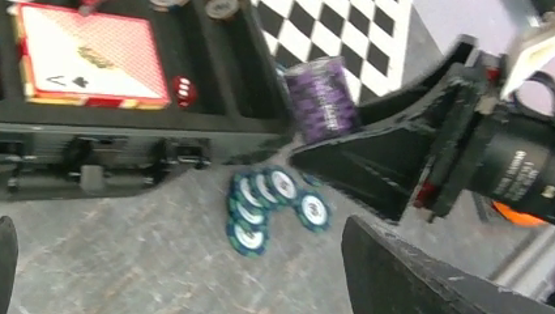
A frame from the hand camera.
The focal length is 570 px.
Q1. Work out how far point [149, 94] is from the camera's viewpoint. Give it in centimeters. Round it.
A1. 35

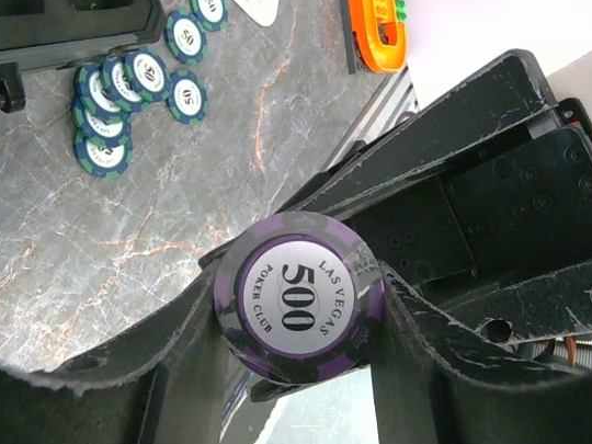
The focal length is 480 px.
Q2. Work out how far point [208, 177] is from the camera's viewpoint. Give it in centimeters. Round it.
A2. 38

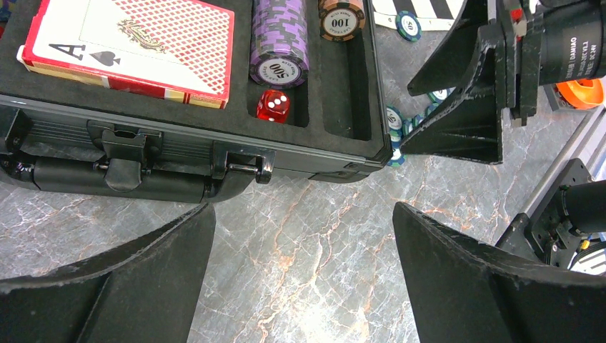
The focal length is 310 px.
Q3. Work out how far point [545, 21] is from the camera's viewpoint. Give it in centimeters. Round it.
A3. 20

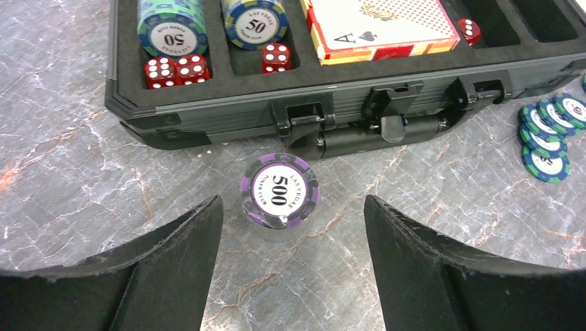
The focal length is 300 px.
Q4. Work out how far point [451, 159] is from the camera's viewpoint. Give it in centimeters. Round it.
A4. 24

